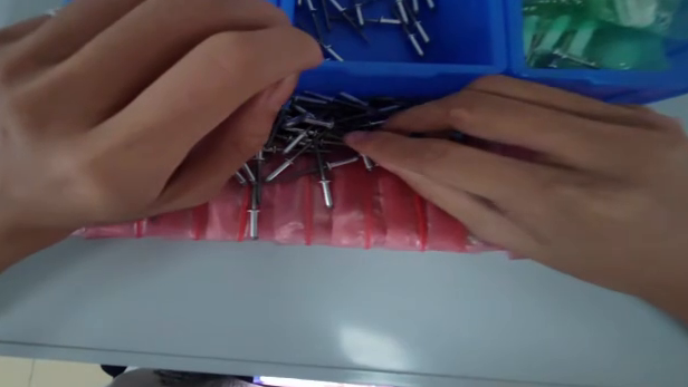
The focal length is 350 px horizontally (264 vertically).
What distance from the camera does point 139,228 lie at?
0.518 feet

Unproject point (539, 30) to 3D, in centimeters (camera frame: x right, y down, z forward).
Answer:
(9.0, -10.4, 18.6)

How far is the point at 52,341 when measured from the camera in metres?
0.177

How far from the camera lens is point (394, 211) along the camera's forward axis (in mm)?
186

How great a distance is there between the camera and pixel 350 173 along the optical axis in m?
0.187

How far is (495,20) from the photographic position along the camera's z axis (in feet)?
0.541

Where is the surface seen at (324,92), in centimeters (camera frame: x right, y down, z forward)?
(-1.0, -7.1, 18.4)

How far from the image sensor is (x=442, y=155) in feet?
0.432

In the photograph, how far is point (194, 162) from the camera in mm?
105

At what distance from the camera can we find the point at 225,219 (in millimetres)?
164

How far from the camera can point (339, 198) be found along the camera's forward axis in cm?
18.1
